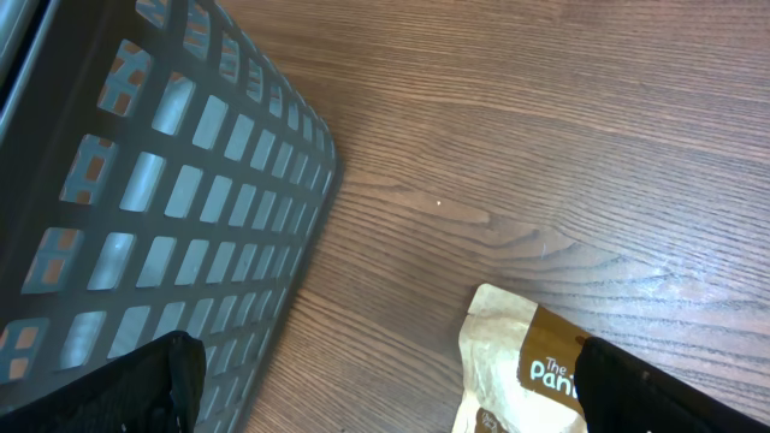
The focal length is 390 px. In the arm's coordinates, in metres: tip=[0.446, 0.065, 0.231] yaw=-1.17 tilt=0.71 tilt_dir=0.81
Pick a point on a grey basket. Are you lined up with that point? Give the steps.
Grey basket: pixel (172, 167)
Going straight down, the gripper lands at: (474, 311)
Offset right in the picture ≈ -0.114 m
Offset up in the picture ≈ 0.069 m
Picture right, in the arm's axes = (cos(yaw), sin(yaw)) = (cos(-1.17), sin(-1.17)) = (0.390, -0.921)
Picture up, in the arm's axes = (-sin(yaw), cos(yaw)) = (0.921, 0.390)
Move = offset right × picture right + offset up × picture up = -0.114 × (0.390, -0.921) + 0.069 × (0.921, 0.390) = (0.019, 0.132) m
Target = tip + move = (0.446, 0.065) + (0.019, 0.132) = (0.465, 0.197) m
Distance to move = √(0.019² + 0.132²) = 0.133 m
Lined up (within 0.02 m)? 0.133 ≥ 0.02, so no
